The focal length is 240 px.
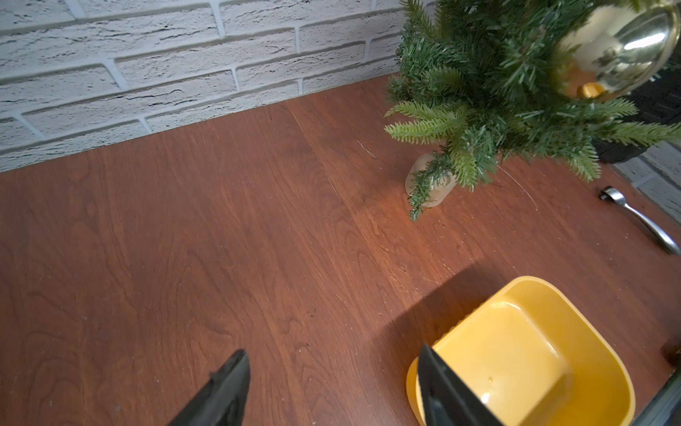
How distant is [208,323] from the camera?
0.313 m

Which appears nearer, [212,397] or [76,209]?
[212,397]

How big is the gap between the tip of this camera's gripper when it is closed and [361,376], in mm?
254

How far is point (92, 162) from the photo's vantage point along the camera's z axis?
39.9 centimetres

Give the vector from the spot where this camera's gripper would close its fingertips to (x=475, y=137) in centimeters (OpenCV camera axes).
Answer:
(12.2, -11.7, 11.3)

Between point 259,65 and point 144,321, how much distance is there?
43.9cm

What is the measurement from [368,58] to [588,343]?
61.6 centimetres

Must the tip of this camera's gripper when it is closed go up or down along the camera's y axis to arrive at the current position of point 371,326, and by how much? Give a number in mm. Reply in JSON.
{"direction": "down", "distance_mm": 89}

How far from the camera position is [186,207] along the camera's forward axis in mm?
381

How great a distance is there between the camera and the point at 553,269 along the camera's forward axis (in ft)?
1.314

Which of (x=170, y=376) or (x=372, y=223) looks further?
(x=372, y=223)

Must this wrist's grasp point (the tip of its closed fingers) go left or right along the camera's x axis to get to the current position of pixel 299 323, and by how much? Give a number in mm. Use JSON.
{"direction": "left", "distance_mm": 49}

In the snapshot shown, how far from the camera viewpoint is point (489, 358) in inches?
12.93

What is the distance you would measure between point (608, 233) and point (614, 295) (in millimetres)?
117

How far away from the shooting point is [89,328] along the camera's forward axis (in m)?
0.298

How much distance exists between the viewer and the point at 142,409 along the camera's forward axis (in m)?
0.270

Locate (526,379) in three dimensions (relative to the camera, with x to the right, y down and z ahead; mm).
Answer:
(259, 202, 322)

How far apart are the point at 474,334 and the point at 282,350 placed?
268 millimetres

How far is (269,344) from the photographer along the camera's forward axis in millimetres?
311

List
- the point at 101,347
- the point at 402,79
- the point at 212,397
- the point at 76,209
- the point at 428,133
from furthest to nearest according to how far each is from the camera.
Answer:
the point at 76,209 → the point at 101,347 → the point at 402,79 → the point at 428,133 → the point at 212,397

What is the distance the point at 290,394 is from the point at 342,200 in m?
0.271

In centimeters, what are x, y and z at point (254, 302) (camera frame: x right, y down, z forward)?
(-11.1, 10.7, 33.0)

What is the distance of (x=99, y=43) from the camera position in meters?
0.337

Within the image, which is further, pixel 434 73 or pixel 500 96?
pixel 434 73

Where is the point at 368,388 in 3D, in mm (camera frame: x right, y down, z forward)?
(42, 199, 302)

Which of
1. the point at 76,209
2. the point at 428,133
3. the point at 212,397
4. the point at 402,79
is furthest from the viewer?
the point at 76,209

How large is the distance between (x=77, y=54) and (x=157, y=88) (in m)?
0.095
